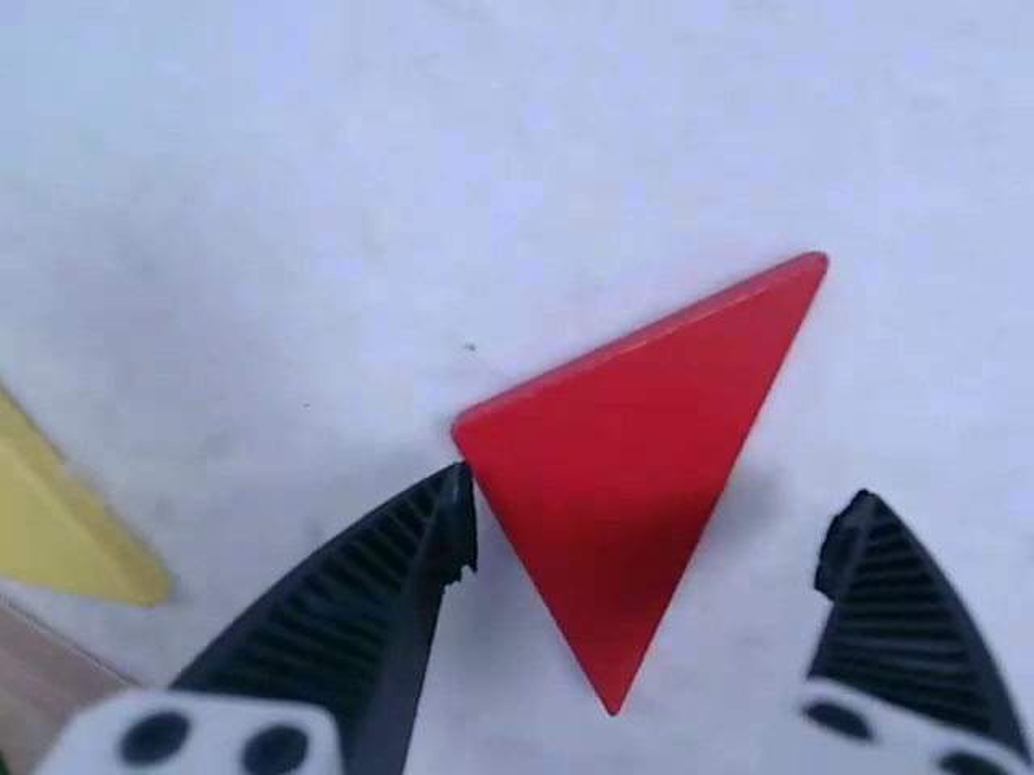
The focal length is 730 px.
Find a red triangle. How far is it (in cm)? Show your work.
Pixel: (647, 435)
Edges: (512, 387), (724, 487)
Size in the image = √((724 − 512)² + (487 − 387)²) = 234 px
Actual size ≈ 4.1 cm
Distance from the camera = focal length × actual size ÷ size in the image = 730 × 4.1 ÷ 234 = 12.8 cm
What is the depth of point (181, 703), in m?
0.075
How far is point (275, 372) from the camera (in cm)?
13.6
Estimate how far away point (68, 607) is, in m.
0.158
